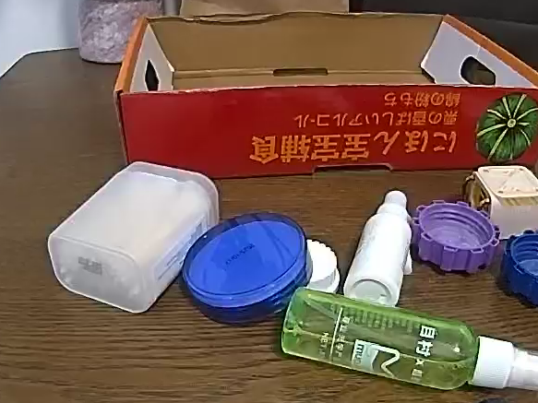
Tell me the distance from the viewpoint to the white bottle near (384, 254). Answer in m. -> roughly 0.280 m
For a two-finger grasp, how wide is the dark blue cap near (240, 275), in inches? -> roughly 2.5 in
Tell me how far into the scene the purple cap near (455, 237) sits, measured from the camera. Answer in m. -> roughly 0.311 m
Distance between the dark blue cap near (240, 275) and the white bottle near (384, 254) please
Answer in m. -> roughly 0.074 m
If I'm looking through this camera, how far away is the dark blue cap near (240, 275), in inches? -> roughly 10.9 in
